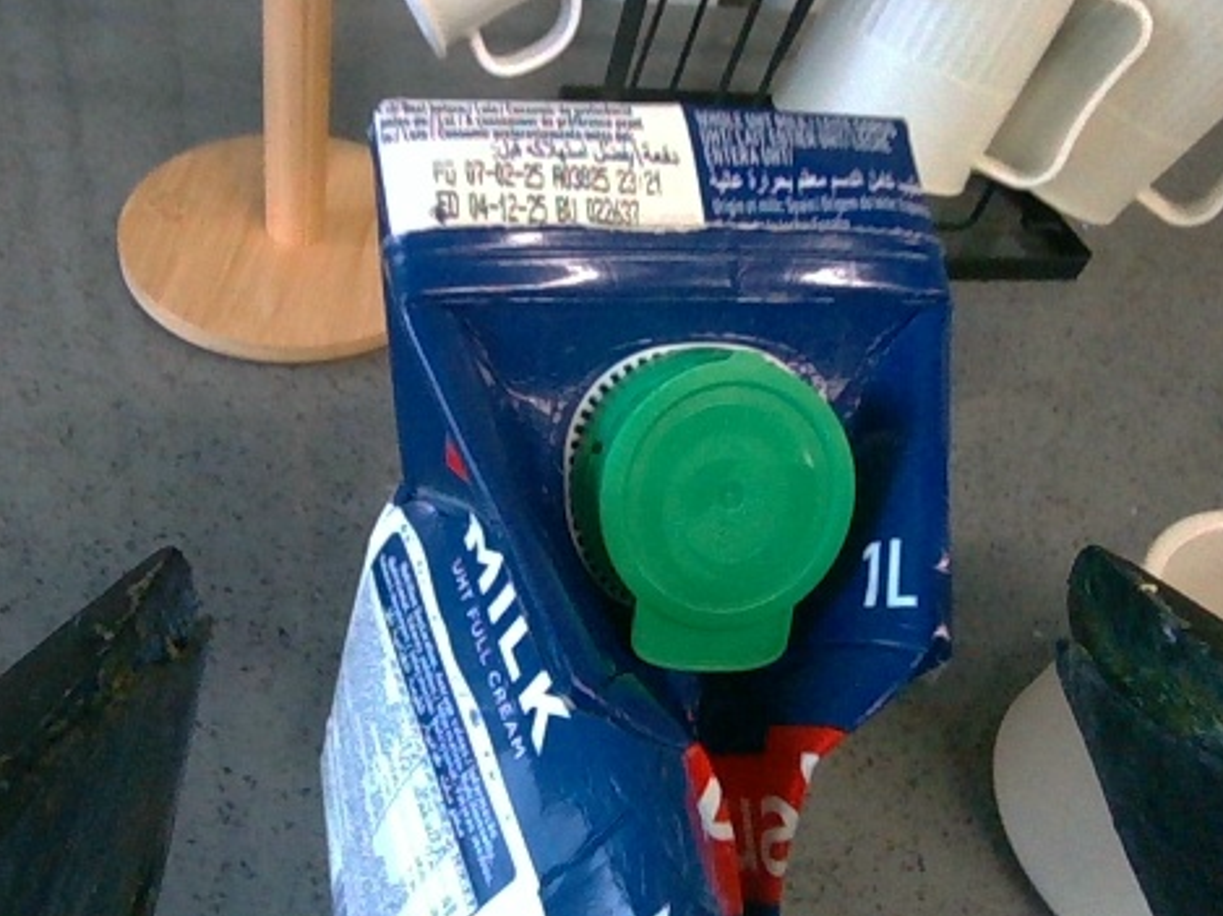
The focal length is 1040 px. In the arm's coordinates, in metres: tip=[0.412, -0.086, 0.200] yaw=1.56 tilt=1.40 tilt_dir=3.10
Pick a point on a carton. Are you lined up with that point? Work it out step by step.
Carton: pixel (666, 382)
Spot straight below the gripper: (605, 583)
Offset right in the image ≈ 0.004 m
Offset up in the image ≈ 0.014 m
Image right, in the arm's axes = (cos(yaw), sin(yaw)) = (cos(1.56), sin(1.56)) = (0.011, 1.000)
Image up, in the arm's axes = (-sin(yaw), cos(yaw)) = (-1.000, 0.011)
Move = offset right * image right + offset up * image up = 0.004 * (0.011, 1.000) + 0.014 * (-1.000, 0.011) = (-0.014, 0.004) m
Goal = tip + move = (0.412, -0.086) + (-0.014, 0.004) = (0.398, -0.082) m
Distance to move = sqrt((-0.014)^2 + 0.004^2) = 0.015 m
Lined up (within 0.02 m)? 0.015 < 0.02, so yes
